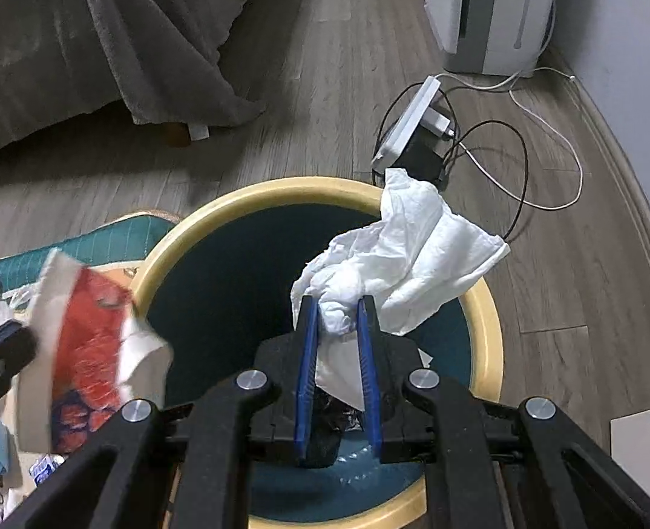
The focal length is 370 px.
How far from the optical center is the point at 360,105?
2.323 feet

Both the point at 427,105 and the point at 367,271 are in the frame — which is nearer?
the point at 367,271

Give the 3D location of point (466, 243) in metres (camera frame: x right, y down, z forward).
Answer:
(0.048, -0.006, 0.121)

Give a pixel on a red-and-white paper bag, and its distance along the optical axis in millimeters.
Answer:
[89,357], 139 millimeters

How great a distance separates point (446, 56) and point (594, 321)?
63.7 cm

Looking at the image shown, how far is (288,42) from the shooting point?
0.861 meters

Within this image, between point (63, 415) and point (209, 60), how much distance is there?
25.19 inches

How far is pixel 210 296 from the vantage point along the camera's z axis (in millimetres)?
315

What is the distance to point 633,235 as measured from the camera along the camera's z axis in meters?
0.476

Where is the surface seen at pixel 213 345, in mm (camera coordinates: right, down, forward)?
(-109, 81, 349)

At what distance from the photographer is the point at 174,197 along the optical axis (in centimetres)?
64.3

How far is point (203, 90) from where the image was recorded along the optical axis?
0.602 meters

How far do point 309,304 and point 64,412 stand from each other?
12.5 cm

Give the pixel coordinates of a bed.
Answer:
(40, 17)

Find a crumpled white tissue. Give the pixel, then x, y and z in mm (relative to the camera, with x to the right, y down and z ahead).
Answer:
[416, 260], at (31, -1, 125)

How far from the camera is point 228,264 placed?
0.307 metres

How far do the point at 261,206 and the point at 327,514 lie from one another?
0.226 m

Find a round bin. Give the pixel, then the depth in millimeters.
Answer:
(488, 332), 211 millimeters

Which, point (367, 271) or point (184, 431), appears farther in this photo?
point (367, 271)

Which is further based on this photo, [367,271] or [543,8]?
[543,8]

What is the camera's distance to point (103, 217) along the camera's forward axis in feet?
2.101
